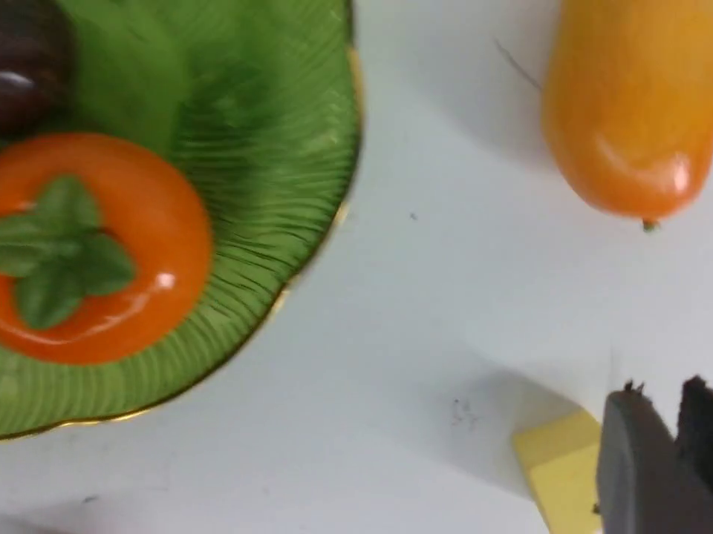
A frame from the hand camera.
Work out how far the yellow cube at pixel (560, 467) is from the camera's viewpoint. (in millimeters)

About 263mm

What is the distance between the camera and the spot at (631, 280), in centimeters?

About 29.2cm

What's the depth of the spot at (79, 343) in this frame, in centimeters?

About 22.2cm

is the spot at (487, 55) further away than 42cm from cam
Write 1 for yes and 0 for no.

0

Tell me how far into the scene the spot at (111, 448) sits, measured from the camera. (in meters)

About 0.301m

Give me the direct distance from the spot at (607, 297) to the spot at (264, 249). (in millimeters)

About 150mm

